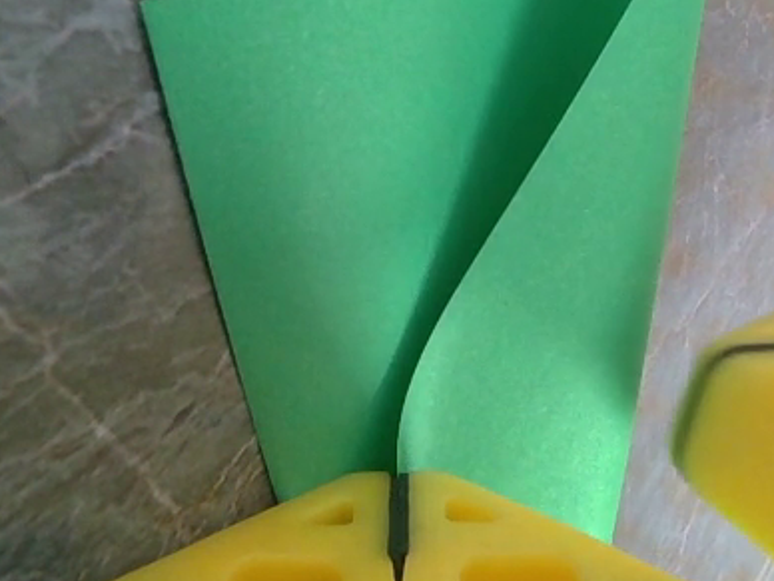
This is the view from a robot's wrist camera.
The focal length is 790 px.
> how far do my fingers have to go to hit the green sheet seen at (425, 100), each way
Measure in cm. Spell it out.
Zero centimetres right, five centimetres up and one centimetre forward.
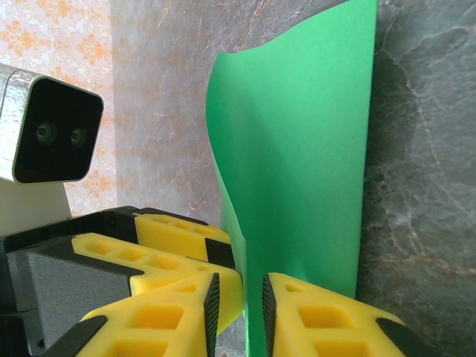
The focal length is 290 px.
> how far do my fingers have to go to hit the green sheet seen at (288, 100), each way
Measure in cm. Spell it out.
Two centimetres right, five centimetres up and three centimetres forward.
